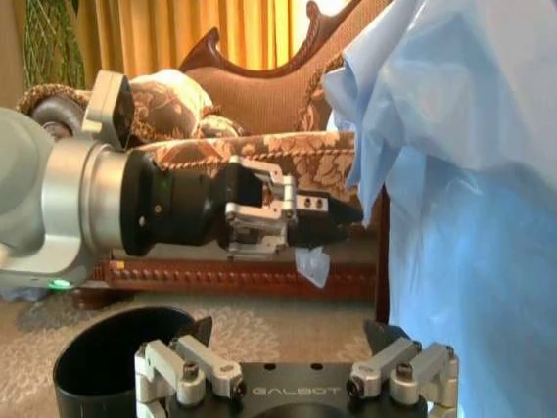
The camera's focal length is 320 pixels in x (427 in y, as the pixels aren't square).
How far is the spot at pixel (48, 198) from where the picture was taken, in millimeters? 229 millimeters
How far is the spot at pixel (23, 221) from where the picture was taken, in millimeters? 227 millimeters
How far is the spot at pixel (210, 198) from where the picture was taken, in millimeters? 260 millimeters
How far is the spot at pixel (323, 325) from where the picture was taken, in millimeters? 1067 millimeters
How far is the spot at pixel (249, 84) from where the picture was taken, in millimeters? 1839 millimeters
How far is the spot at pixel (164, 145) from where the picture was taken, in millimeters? 1047 millimeters
